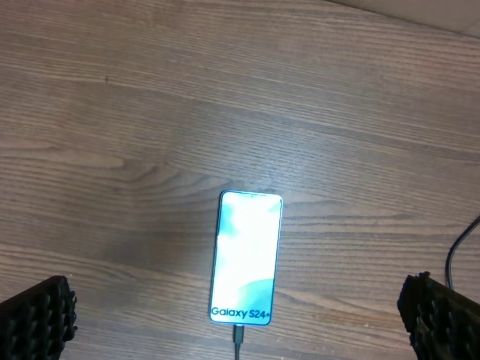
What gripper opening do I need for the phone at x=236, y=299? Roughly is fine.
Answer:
roughly 7 centimetres
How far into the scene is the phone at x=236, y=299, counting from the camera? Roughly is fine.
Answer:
roughly 39 centimetres
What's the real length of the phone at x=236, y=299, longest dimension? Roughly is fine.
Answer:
roughly 16 centimetres
